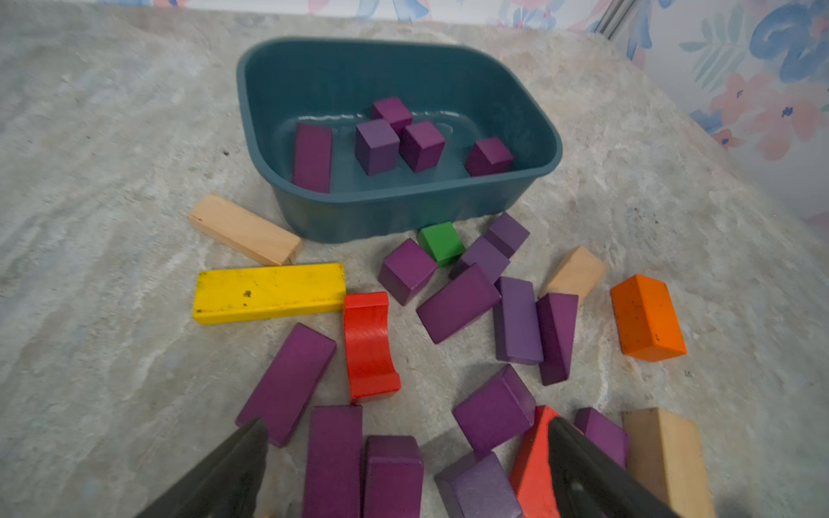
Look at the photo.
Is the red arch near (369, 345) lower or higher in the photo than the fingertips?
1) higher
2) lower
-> 1
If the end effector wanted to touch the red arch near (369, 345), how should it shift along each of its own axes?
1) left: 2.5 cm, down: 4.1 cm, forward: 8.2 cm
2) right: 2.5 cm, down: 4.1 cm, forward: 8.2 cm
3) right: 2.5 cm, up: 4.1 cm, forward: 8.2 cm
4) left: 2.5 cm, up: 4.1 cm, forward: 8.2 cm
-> 1
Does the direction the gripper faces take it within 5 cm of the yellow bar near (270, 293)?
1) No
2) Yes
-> 1
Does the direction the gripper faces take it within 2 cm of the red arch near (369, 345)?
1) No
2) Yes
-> 1
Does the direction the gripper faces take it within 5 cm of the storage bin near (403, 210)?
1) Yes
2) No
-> 1
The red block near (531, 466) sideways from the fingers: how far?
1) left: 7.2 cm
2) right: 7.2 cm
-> 2
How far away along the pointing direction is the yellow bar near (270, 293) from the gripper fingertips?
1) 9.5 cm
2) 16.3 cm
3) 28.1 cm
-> 1
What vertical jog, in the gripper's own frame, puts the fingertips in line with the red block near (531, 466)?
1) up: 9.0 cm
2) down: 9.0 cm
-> 2
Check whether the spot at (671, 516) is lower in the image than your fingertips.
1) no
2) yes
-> 2
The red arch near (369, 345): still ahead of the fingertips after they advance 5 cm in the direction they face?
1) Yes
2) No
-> 1
